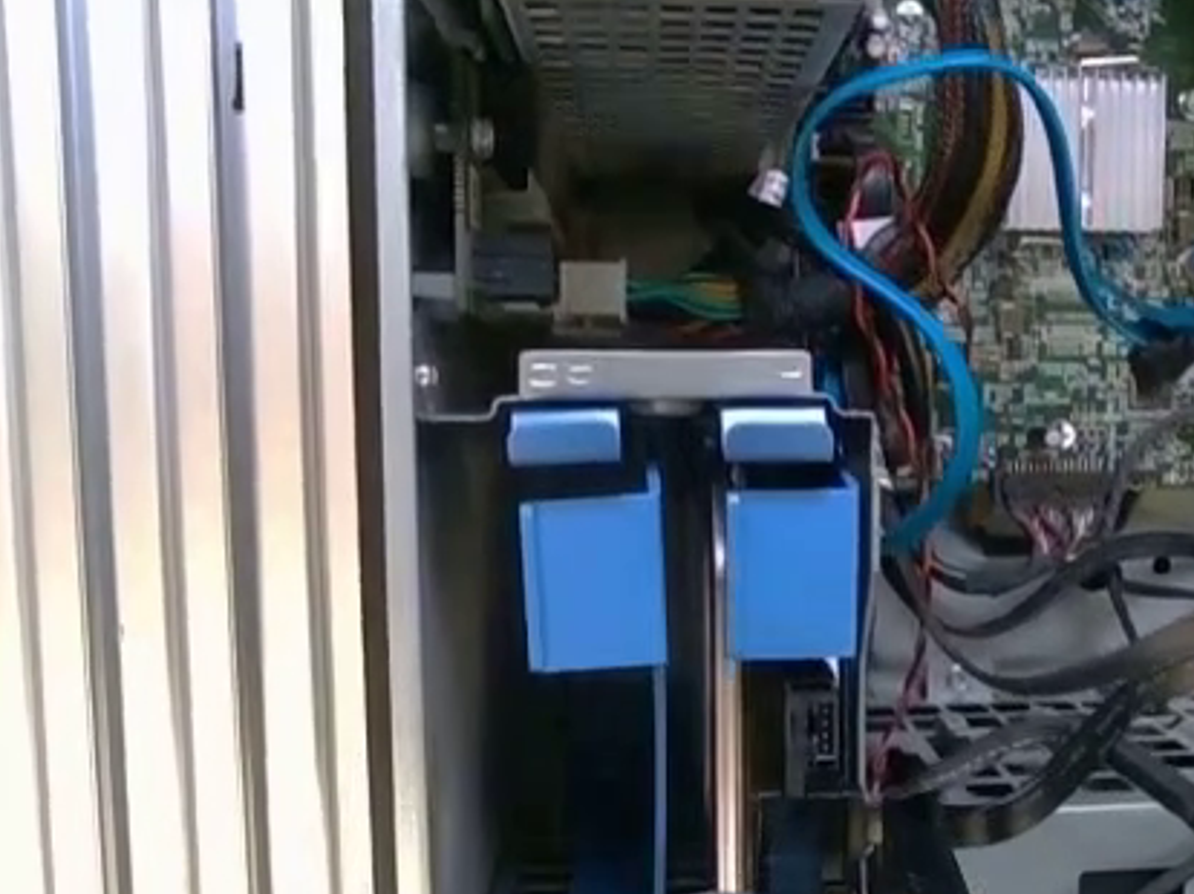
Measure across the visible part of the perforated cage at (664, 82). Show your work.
True size ~ 4.9 cm
Opposite edges: (538, 79), (815, 86)
Apparent size = sqrt((815 - 538)**2 + (86 - 79)**2) = 277 px
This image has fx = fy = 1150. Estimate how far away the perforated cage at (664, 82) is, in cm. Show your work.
Depth = focal length * true size / apparent size = 1150 * 4.9 / 277 = 20.3 cm
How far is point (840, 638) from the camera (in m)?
0.177
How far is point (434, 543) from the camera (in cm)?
16.9
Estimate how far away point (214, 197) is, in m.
0.310
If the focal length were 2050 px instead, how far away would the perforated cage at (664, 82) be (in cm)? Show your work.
Depth = focal length * true size / apparent size = 2050 * 4.9 / 277 = 36.3 cm
